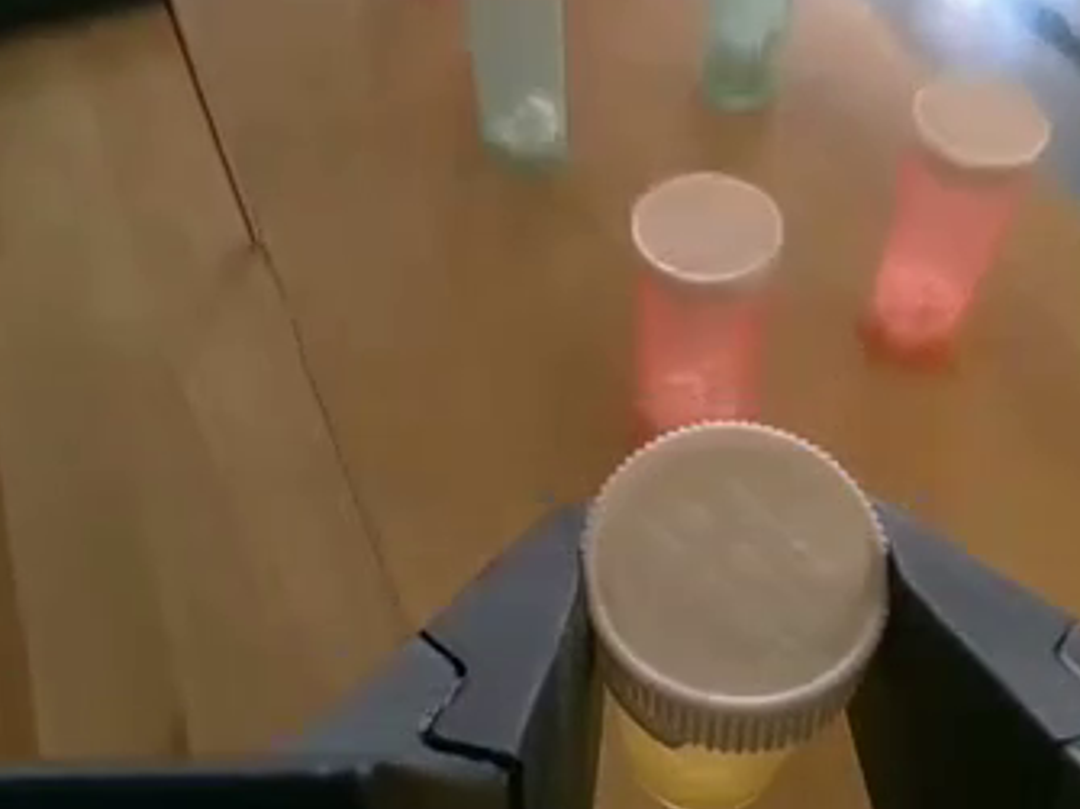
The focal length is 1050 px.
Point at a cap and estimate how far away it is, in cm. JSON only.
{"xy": [730, 526], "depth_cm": 9.0}
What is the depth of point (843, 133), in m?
0.294
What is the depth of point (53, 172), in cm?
49.1
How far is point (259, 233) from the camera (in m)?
0.264
